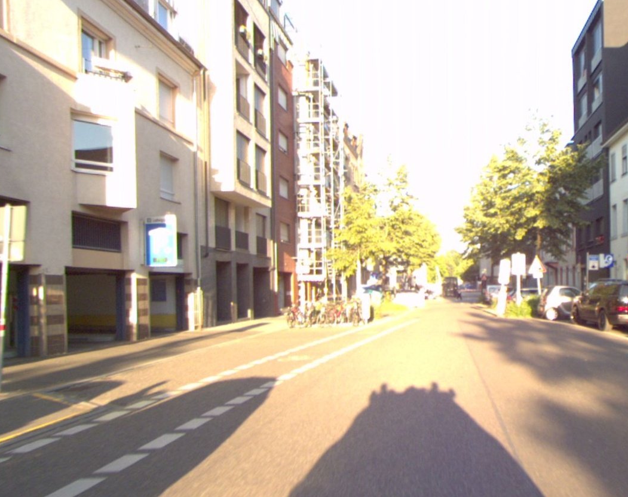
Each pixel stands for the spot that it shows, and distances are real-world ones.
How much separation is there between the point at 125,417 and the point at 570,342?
450 inches

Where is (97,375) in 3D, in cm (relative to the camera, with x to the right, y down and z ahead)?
(-442, 277, 1289)

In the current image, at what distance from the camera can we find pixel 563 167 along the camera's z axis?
2522 centimetres

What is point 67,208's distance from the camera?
16.2 metres

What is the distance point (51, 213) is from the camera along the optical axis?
15.6 m

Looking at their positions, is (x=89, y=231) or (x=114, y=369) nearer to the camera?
(x=114, y=369)

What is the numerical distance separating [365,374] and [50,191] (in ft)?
31.8

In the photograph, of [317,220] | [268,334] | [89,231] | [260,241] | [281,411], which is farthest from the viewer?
[317,220]

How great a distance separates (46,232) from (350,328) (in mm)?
11219

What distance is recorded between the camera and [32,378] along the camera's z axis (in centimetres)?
1259

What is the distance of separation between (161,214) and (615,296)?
51.2 feet

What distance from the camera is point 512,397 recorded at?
24.3 feet

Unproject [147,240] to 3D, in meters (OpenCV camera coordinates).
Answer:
(-5.03, -0.16, 19.28)

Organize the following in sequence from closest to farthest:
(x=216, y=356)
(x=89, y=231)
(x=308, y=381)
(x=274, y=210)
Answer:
(x=308, y=381), (x=216, y=356), (x=89, y=231), (x=274, y=210)

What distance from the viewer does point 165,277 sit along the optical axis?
76.3 ft

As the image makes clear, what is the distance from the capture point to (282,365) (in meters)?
12.7

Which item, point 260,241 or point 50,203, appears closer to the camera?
point 50,203

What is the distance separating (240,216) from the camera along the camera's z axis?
95.6 ft

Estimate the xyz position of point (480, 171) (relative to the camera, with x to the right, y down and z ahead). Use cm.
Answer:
(1668, -764, 5221)

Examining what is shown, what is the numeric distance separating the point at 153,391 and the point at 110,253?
335 inches

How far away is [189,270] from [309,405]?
1514cm

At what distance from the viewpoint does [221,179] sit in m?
24.6
